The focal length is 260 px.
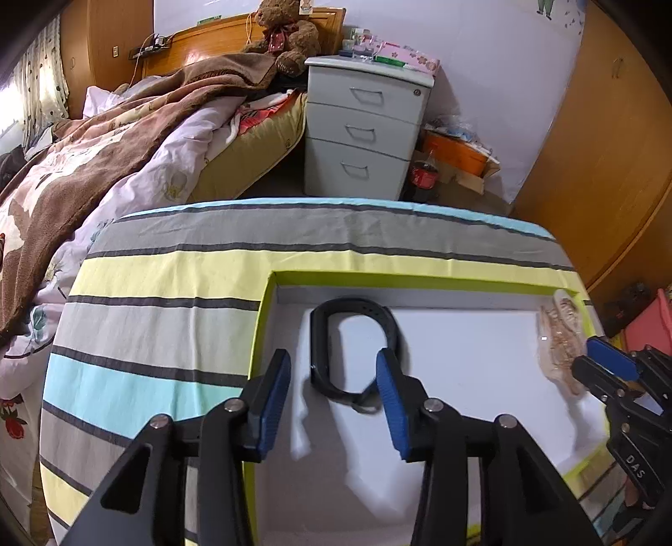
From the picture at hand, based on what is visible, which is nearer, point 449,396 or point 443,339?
point 449,396

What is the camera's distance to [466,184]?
0.898 metres

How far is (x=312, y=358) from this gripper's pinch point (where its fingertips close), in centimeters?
1.0

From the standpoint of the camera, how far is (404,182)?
937 millimetres

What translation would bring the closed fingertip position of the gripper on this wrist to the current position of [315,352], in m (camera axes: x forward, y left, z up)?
(0.001, 0.009, 0.002)

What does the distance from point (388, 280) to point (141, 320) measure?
173mm

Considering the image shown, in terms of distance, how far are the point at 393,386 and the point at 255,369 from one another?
64mm

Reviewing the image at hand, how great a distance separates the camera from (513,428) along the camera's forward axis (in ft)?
0.200

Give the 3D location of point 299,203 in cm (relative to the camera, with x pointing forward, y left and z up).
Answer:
(22.7, 3.0, 7.9)

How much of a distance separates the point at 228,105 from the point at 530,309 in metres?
0.793

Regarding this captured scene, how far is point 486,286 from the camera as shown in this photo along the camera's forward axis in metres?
0.159

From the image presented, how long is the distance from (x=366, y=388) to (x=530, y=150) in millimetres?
1399

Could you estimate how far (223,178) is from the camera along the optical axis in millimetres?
567

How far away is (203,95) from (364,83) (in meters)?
0.464

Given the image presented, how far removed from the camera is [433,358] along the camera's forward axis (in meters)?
0.153

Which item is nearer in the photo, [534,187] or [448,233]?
[448,233]

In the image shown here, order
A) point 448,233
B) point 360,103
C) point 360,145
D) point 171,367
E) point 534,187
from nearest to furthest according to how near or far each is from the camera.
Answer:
point 171,367 → point 448,233 → point 360,103 → point 360,145 → point 534,187

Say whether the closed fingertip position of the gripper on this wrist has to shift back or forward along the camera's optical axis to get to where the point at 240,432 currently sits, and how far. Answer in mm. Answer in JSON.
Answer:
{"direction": "back", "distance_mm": 61}

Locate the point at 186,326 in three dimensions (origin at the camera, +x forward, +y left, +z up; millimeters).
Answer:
(150, 96, -25)

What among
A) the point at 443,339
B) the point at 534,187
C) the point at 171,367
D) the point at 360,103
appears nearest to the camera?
the point at 171,367

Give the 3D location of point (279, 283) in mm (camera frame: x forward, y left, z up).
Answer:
(148, 30, 3)

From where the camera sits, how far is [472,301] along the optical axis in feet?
0.556

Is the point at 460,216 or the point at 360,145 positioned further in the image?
the point at 360,145

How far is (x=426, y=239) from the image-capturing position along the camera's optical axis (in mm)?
218

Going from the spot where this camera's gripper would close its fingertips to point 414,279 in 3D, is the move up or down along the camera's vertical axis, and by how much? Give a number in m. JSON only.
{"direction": "up", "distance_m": 0.041}

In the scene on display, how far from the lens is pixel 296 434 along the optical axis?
12.1 cm

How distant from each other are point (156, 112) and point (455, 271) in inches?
34.98
